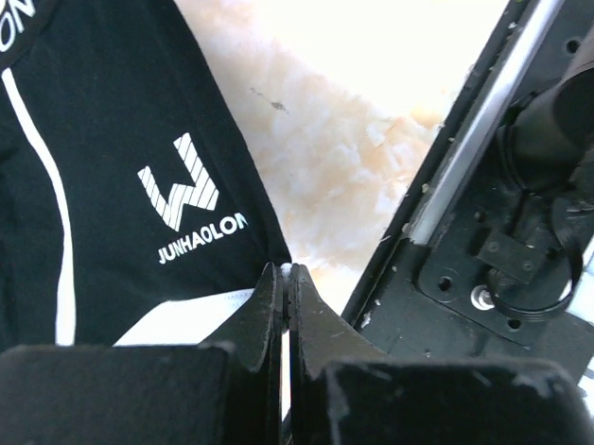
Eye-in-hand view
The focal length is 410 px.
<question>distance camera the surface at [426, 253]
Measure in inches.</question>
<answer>8.6 in</answer>
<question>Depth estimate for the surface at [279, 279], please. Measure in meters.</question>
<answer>0.125 m</answer>
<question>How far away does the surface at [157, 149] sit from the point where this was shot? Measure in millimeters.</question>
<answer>221 mm</answer>
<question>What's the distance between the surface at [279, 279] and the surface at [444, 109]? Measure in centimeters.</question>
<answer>15.5 cm</answer>
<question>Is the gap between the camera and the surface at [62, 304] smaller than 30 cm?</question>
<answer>yes</answer>
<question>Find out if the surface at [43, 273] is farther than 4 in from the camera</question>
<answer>yes</answer>
